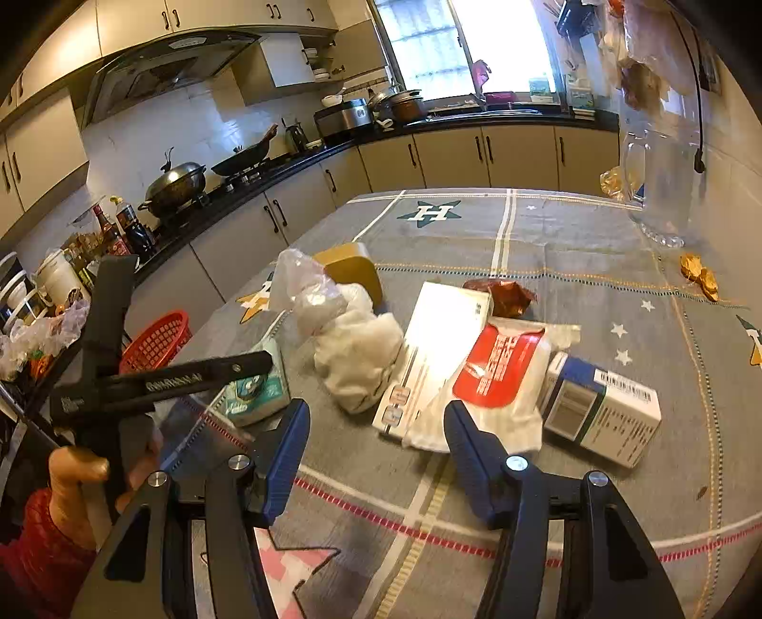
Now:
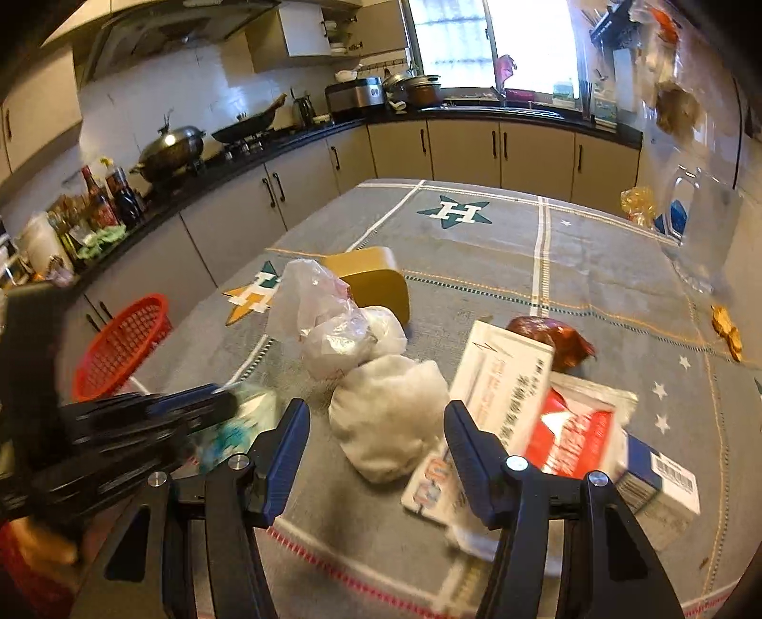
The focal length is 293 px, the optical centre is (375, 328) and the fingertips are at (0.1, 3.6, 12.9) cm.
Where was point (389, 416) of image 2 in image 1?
[354, 349]
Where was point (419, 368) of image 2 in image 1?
[379, 318]
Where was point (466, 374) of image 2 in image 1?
[418, 321]
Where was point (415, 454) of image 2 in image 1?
[379, 382]
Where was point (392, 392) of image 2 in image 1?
[356, 332]
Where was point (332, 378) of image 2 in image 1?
[315, 333]
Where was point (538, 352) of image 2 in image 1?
[478, 299]
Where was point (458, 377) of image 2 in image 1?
[411, 324]
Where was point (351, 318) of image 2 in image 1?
[325, 286]
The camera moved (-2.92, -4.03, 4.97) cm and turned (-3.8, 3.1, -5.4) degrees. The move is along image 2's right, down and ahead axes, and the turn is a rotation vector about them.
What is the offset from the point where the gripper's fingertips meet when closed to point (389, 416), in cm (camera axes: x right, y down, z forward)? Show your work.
In image 1: (354, 349)
Lens distortion: small
With the camera's turn undone = (354, 349) rotated by (3.8, -3.1, 5.4) degrees = (337, 327)
Shift in y = 327 − 416 = -89 px
Pixels from centre = 327 − 328 = -1 px
Depth = (focal length × move down − pixels from centre × move ahead) ÷ shift = (293 × (-4.03) − (-1) × 4.97) ÷ (-89) = (-1180.79 − (-4.97)) ÷ (-89) = -1175.82 ÷ (-89) = 13.2 cm
Right of the camera = (x − centre x) × depth ÷ focal length = (389 − 375) × 13.2 ÷ 293 = 0.6 cm
Down from the camera = (y − centre y) × depth ÷ focal length = (416 − 328) × 13.2 ÷ 293 = 4.0 cm
Offset = (right, down, depth) − fingertips = (0.6, 4.0, 13.2) − (0.1, 3.6, 12.9) = (0.5, 0.4, 0.3) cm
Between the fingers? yes
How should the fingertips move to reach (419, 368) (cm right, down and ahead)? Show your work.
In image 1: (379, 318)
Lens distortion: small
With the camera's turn undone = (379, 318) rotated by (3.8, -3.1, 5.4) degrees = (365, 298)
Shift in y = 298 − 368 = -70 px
Pixels from centre = 298 − 328 = -30 px
Depth = (focal length × move down − pixels from centre × move ahead) ÷ shift = (293 × (-4.03) − (-30) × 4.97) ÷ (-70) = (-1180.79 − (-149.1)) ÷ (-70) = -1031.69 ÷ (-70) = 14.7 cm
Right of the camera = (x − centre x) × depth ÷ focal length = (419 − 375) × 14.7 ÷ 293 = 2.2 cm
Down from the camera = (y − centre y) × depth ÷ focal length = (368 − 328) × 14.7 ÷ 293 = 2.0 cm
Offset = (right, down, depth) − fingertips = (2.2, 2.0, 14.7) − (0.1, 3.6, 12.9) = (2.1, -1.6, 1.8) cm
Between the fingers? no
